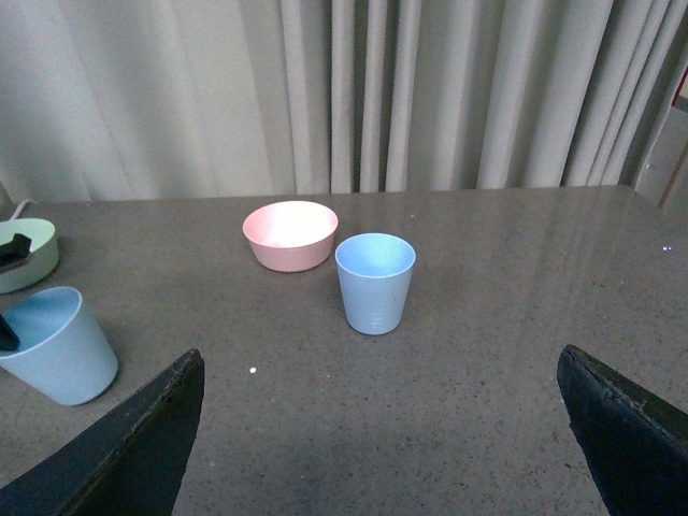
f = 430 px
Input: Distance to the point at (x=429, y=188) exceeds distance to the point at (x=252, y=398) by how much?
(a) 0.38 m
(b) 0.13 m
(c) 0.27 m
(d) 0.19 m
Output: a
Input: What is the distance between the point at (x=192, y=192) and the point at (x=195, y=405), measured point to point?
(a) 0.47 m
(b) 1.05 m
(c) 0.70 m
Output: c
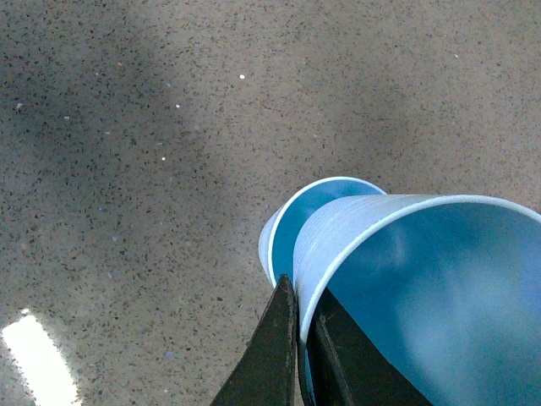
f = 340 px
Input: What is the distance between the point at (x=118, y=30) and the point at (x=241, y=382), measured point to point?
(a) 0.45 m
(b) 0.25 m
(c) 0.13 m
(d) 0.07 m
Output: b
